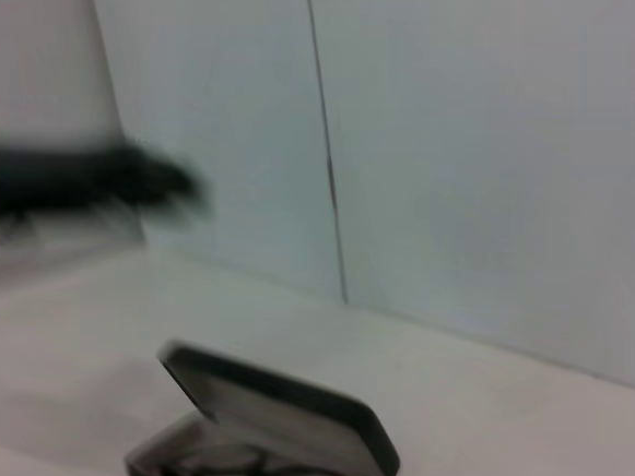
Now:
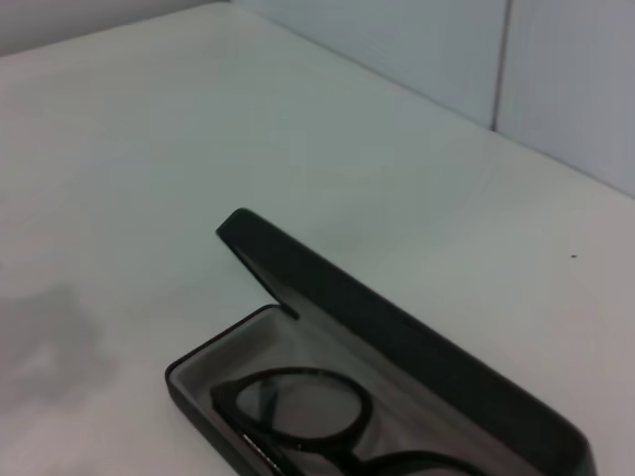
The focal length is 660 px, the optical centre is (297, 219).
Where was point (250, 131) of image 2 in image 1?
[171, 321]
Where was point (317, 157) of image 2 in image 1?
[222, 331]
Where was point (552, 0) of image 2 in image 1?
[356, 210]
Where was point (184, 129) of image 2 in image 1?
[120, 326]
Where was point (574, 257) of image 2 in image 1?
[396, 364]
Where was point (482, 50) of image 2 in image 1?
[324, 247]
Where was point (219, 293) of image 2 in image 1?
[158, 418]
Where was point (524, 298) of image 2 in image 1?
[365, 390]
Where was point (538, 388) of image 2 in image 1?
hidden
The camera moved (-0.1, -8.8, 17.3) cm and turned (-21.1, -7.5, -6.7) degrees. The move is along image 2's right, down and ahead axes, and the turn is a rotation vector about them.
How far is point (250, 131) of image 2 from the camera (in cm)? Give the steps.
Same point in image 1: (171, 321)
Lens distortion: small
With the camera's turn undone = (171, 321) rotated by (21.1, 7.5, 6.7) degrees = (262, 65)
Disparity in y = 65 - 131 = -66 px
Pixels from centre = 65 - 219 = -154 px
Depth = (focal length × move down - pixels from centre × move ahead) / disparity = (660 × (-8.8) - (-154) × 17.3) / (-66) = (-5808 - (-2664.2)) / (-66) = -3143.8 / (-66) = 47.6 cm
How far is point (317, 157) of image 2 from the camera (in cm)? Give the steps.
Same point in image 1: (222, 331)
Lens distortion: small
With the camera's turn undone = (222, 331) rotated by (21.1, 7.5, 6.7) degrees = (311, 81)
Disparity in y = 81 - 157 = -76 px
Pixels from centre = 81 - 219 = -138 px
Depth = (focal length × move down - pixels from centre × move ahead) / disparity = (660 × (-8.8) - (-138) × 17.3) / (-76) = (-5808 - (-2387.4)) / (-76) = -3420.6 / (-76) = 45.0 cm
